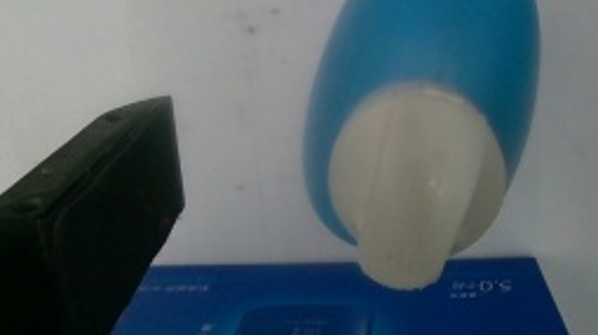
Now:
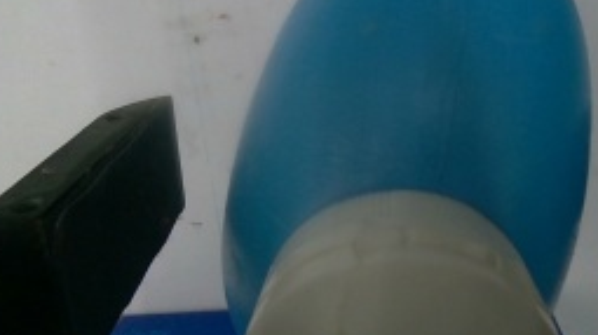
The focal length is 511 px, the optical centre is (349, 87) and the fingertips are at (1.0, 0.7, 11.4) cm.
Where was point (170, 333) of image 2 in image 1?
[215, 278]
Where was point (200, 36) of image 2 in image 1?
[253, 26]
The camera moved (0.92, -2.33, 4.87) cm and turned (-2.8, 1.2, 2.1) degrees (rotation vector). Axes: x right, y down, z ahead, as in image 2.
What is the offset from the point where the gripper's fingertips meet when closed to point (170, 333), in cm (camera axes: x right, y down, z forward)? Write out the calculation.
Match in image 1: (215, 278)
Lens distortion: small
Without the rotation = (215, 278) rotated by (2.8, -1.2, -2.1) degrees = (212, 256)
Shift in y = 256 − 333 = -77 px
Pixels from centre = 256 − 87 = 169 px
Depth = (focal length × move down − pixels from centre × move ahead) / shift = (511 × (-2.33) − 169 × 4.87) / (-77) = (-1190.63 − 823.03) / (-77) = -2013.66 / (-77) = 26.2 cm
Right of the camera ≈ -9.3 cm
Down from the camera ≈ 12.7 cm
Offset = (right, down, depth) − fingertips = (-9.3, 12.7, 26.2) − (1.0, 0.7, 11.4) = (-10.3, 12.0, 14.8) cm
Between the fingers? no
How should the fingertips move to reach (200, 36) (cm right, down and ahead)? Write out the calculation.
Match in image 1: (253, 26)
Lens distortion: small
Without the rotation = (253, 26) rotated by (2.8, -1.2, -2.1) degrees = (239, 4)
Shift in x = 239 − 200 = 39 px
Pixels from centre = 239 − 349 = -110 px
Depth = (focal length × move right − pixels from centre × move ahead) / shift = (511 × 0.92 − (-110) × 4.87) / 39 = (470.12 − (-535.7)) / 39 = 1005.82 / 39 = 25.8 cm
Right of the camera = (x − centre x) × depth / focal length = (200 − 349) × 25.8 / 511 = -7.5 cm
Down from the camera = (y − centre y) × depth / focal length = (36 − 87) × 25.8 / 511 = -2.6 cm
Offset = (right, down, depth) − fingertips = (-7.5, -2.6, 25.8) − (1.0, 0.7, 11.4) = (-8.5, -3.3, 14.4) cm
Between the fingers? no
